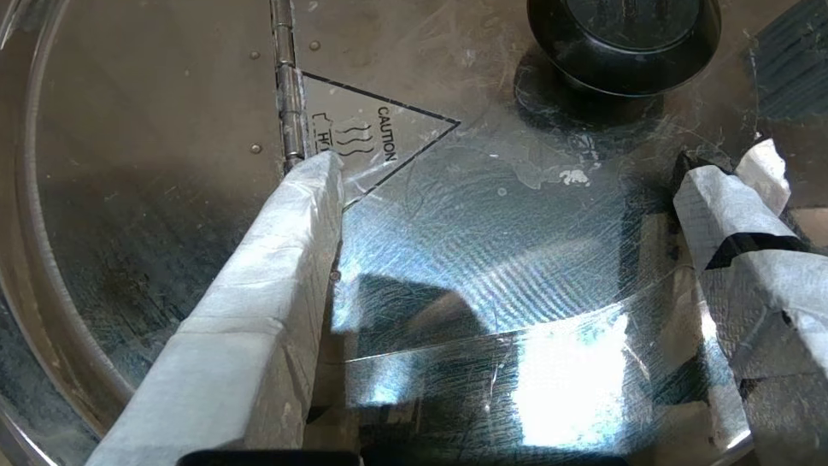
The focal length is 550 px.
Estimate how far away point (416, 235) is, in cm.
9.4
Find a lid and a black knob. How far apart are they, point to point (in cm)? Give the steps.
Lid: pixel (469, 238), depth ≈ 9.5 cm
Black knob: pixel (623, 15), depth ≈ 8.5 cm
Difference in the image plane ≈ 4.3 cm
Depth difference = 9.5 - 8.5 = 1.0 cm
Distance = √(difference in the image plane² + depth difference²) = √(4.3² + 1.0²) = 4.4 cm
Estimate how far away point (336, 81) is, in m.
0.10
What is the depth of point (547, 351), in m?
0.09
